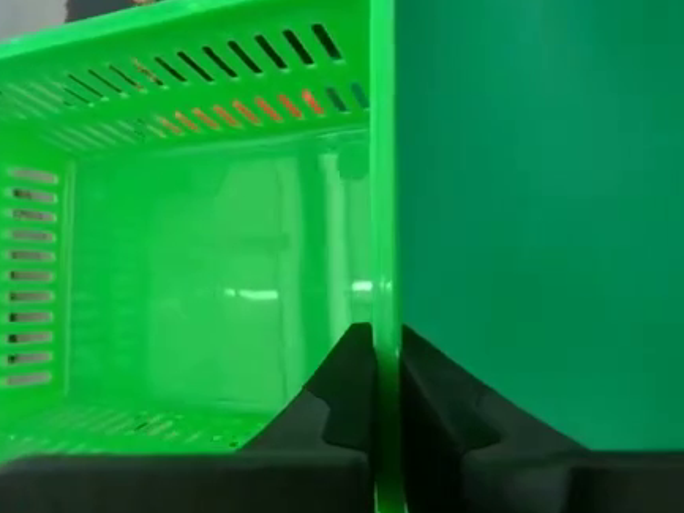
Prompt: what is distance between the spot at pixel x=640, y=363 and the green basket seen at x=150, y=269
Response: ~28.3 centimetres

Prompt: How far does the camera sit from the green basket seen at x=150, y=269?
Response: ~19.4 centimetres

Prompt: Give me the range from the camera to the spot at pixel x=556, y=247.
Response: ~33.5 centimetres

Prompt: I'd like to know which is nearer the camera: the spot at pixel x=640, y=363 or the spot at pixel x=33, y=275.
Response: The spot at pixel x=33, y=275

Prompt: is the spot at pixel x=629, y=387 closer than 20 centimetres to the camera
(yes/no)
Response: No

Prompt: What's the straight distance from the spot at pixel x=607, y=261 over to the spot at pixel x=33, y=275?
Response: ~31.0 centimetres

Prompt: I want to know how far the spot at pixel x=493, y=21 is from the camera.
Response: ~36.7 centimetres

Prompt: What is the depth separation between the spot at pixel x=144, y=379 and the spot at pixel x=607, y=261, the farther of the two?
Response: ~12.7 centimetres

